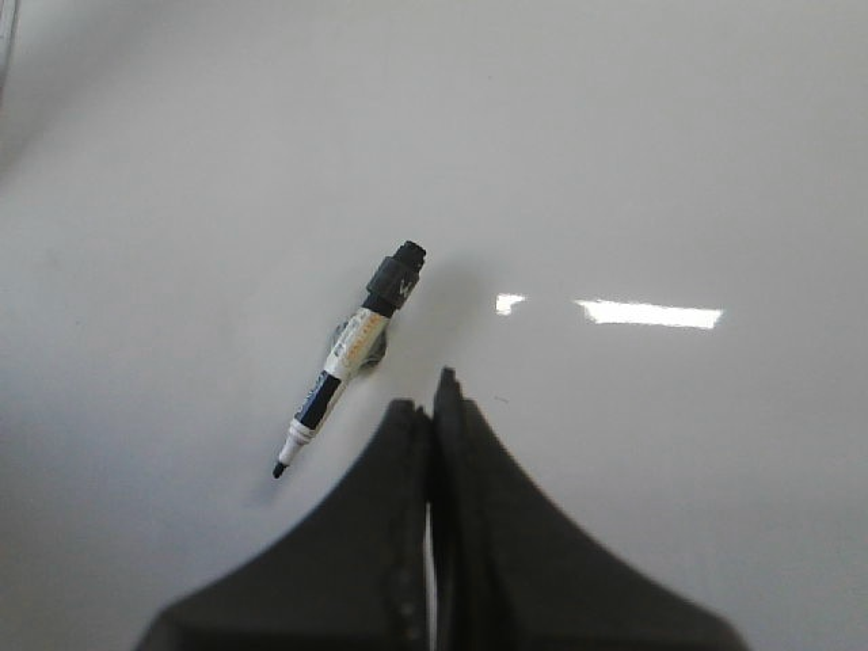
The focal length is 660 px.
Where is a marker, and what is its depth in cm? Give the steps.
Pixel: (396, 277)
Endpoints: (273, 474), (416, 244)
Size in pixels = √((416 − 273)² + (474 − 244)²) = 271 px
Physical size ≈ 13.9 cm
Depth = focal length × physical size / size in pixels = 660 × 13.9 / 271 = 33.9 cm
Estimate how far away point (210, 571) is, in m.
0.36
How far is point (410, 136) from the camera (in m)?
0.38
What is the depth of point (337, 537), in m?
0.07
